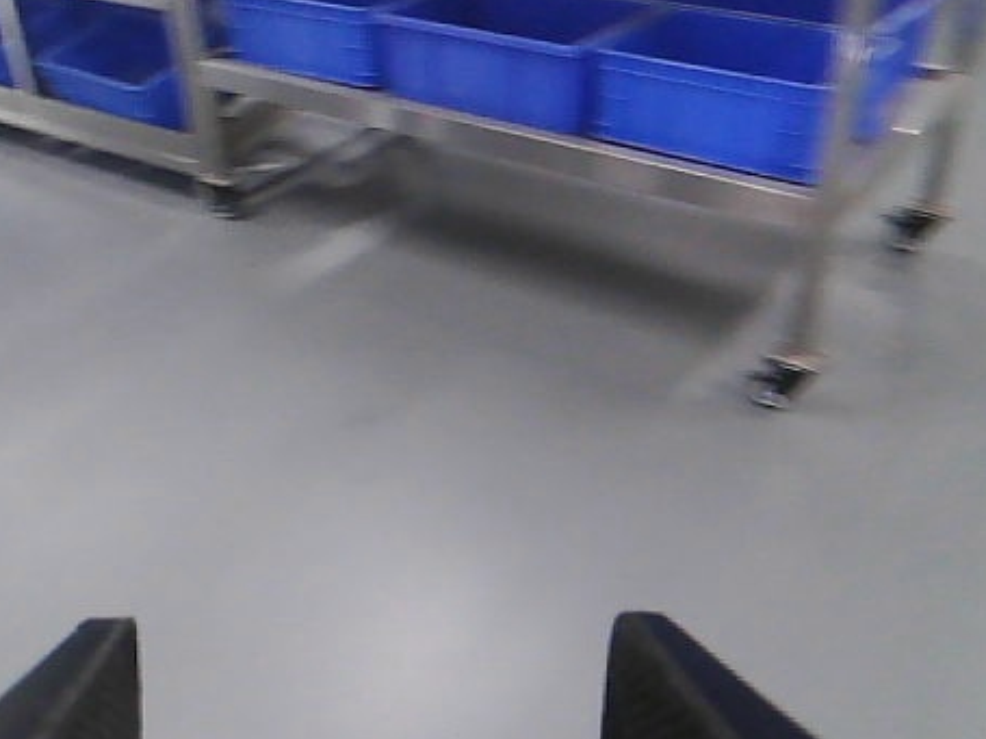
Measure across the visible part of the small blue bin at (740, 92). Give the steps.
Real span ≈ 40.4 cm
Opposite edges: (599, 68), (830, 108)
Span in the image = √((830 - 599)² + (108 - 68)²) = 234 px
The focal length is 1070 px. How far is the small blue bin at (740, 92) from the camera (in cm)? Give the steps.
Distance = focal length · real span / span in the image = 1070 · 40.4 / 234 = 184.7 cm
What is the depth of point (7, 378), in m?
2.108
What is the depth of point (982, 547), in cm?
162.3
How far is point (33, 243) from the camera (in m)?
2.602
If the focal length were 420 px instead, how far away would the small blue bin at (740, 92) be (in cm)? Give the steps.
Distance = focal length · real span / span in the image = 420 · 40.4 / 234 = 72.5 cm
